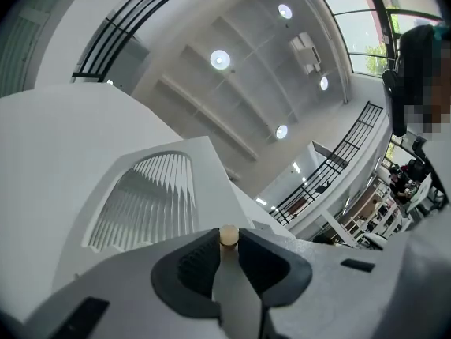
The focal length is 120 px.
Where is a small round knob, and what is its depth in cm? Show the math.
Pixel: (229, 237)
Endpoints: (229, 225), (229, 246)
Size in pixels = 246 - 225 = 21 px
Physical size ≈ 1.7 cm
Distance = focal length · physical size / size in pixels = 120 · 1.7 / 21 = 9.7 cm
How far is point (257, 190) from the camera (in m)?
5.763
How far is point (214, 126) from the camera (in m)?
4.508
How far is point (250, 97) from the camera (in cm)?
406.4
